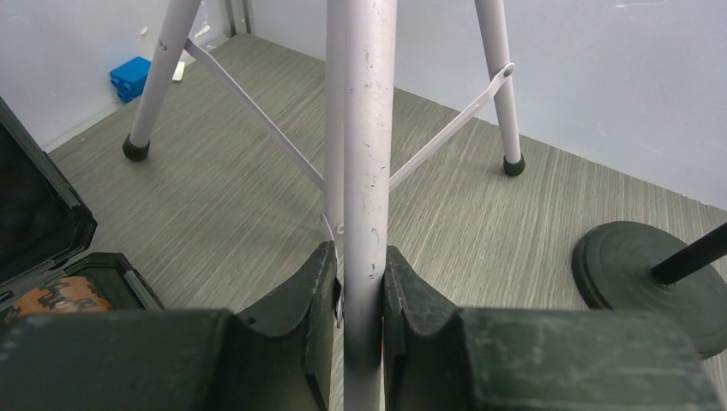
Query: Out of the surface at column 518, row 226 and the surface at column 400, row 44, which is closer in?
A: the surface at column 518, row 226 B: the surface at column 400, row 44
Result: A
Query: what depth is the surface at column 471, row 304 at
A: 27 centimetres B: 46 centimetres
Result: A
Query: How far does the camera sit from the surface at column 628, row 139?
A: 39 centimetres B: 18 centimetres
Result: A
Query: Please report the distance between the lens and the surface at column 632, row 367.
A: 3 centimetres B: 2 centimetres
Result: A
